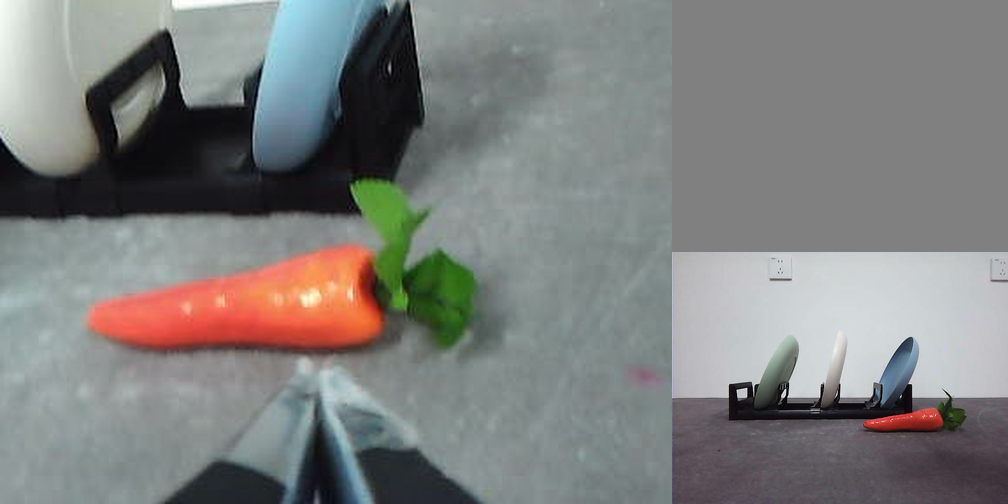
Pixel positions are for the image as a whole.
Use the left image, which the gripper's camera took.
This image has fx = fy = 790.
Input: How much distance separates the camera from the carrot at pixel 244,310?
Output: 33.0 centimeters.
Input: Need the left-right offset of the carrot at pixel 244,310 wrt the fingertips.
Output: 3.1 centimeters to the left.
